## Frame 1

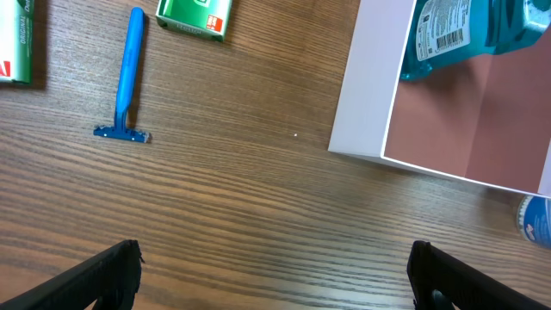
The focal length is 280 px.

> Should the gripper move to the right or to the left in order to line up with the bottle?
right
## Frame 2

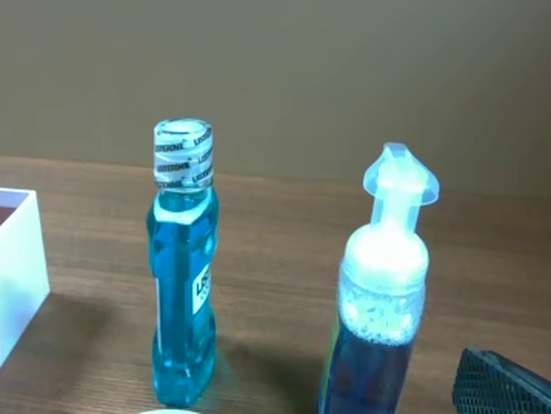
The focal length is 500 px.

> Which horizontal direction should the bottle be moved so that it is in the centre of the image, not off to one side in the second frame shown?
left
